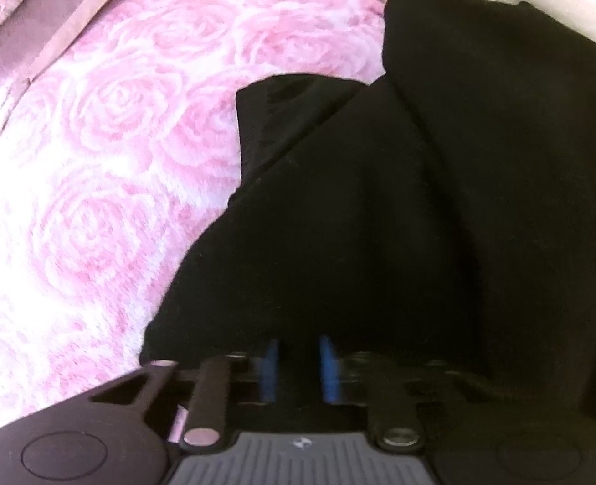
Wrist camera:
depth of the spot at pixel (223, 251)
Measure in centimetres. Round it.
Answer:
~17 cm
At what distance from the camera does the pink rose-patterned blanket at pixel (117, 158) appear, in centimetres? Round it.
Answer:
~25 cm
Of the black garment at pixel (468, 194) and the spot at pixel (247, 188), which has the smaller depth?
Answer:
the black garment at pixel (468, 194)
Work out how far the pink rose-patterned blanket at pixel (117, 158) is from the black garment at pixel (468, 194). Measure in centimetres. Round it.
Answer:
~25 cm
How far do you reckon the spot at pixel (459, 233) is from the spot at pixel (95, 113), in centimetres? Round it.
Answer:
~31 cm
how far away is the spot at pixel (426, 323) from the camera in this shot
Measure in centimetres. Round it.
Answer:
~14 cm
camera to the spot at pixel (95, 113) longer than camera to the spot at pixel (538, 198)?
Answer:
yes
